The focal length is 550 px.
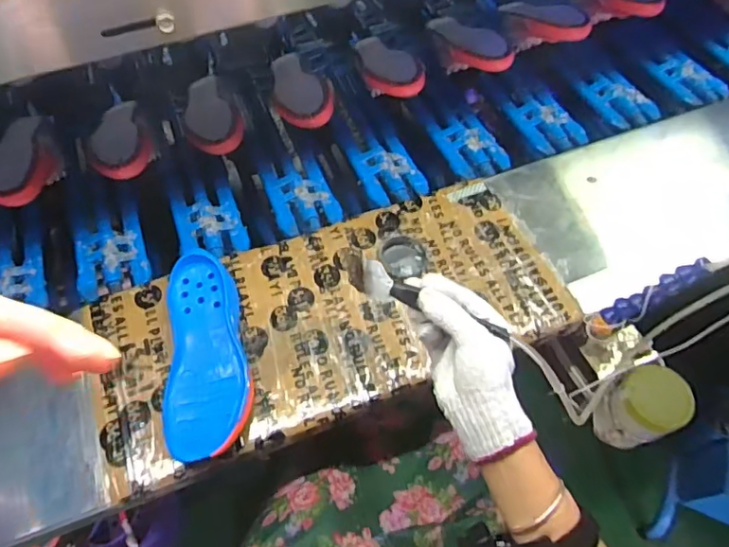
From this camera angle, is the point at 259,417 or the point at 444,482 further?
the point at 444,482

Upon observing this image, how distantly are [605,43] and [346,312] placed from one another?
715 millimetres

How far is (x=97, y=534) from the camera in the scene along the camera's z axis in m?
1.032

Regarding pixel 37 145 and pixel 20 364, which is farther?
pixel 37 145

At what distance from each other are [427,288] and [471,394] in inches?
3.89

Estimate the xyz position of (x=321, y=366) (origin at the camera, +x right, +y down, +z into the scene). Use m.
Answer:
(-0.051, 0.107, 0.643)

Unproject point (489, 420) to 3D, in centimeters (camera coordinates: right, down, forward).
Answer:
(10.4, 12.2, 47.7)

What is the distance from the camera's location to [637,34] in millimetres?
973

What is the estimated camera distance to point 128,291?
68.4cm

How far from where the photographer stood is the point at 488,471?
19.27 inches

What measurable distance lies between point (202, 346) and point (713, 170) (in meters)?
0.785

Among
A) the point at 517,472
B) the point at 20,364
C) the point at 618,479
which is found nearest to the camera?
the point at 20,364

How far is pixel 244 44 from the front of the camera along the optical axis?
1.004 meters

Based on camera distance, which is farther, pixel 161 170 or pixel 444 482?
pixel 161 170

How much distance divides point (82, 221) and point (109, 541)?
641mm

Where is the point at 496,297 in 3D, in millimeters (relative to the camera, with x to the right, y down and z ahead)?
(162, 28, 690)

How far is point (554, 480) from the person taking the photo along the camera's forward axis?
0.482 m

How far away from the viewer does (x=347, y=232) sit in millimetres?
730

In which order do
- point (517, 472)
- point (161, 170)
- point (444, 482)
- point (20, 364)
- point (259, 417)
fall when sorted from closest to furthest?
point (20, 364) < point (517, 472) < point (259, 417) < point (444, 482) < point (161, 170)

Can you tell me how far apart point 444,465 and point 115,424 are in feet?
1.286

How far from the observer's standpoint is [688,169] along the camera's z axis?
863 mm

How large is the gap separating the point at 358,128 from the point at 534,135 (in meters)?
0.284

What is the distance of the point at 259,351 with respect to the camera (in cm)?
65.0
